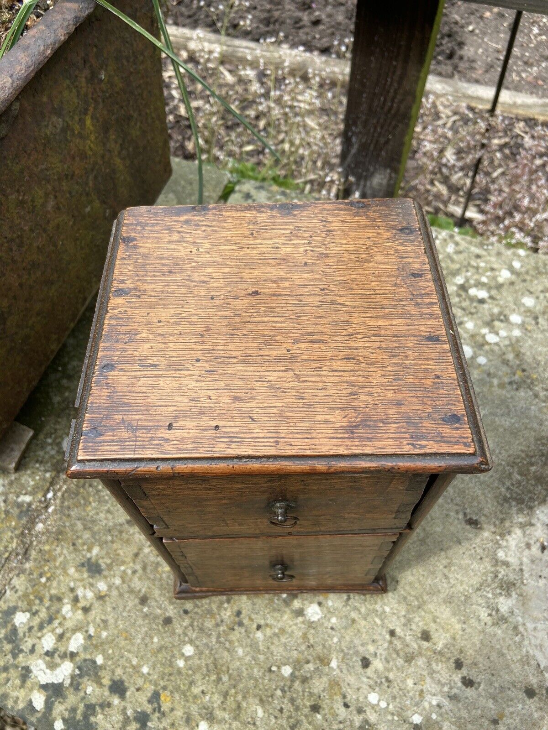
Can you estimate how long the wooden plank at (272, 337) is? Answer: 26.3 cm
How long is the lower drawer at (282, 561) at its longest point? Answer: 18.3 cm
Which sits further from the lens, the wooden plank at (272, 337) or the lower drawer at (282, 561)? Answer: the lower drawer
